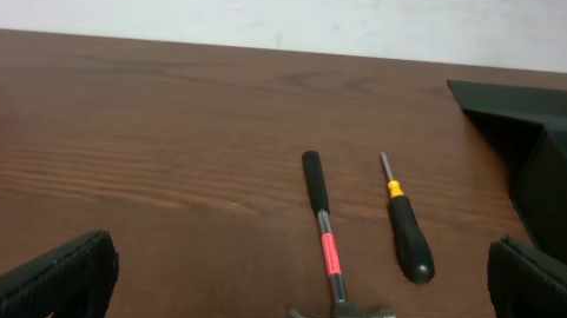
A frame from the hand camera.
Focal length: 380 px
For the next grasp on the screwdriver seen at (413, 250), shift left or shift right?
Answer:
Going by the photo, right.
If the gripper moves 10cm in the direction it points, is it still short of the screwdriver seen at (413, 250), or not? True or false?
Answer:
true
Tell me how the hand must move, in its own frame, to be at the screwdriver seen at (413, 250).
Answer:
The gripper should go 8.0cm to the right, 13.7cm down and 13.8cm forward.
